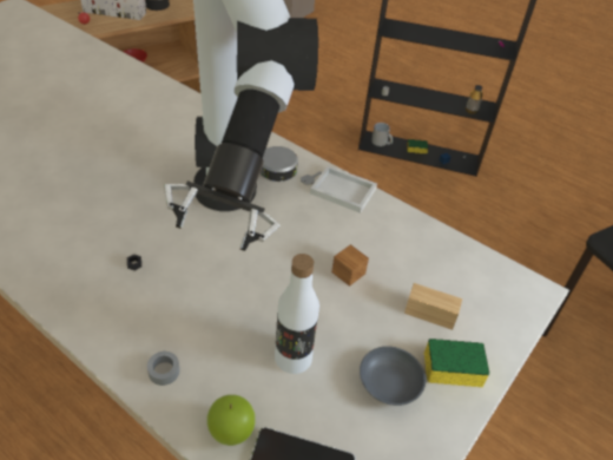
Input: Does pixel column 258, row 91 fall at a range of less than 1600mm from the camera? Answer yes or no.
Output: yes
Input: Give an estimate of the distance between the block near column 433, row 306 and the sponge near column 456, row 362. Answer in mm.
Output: 106mm
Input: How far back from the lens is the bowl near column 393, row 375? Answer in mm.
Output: 999mm
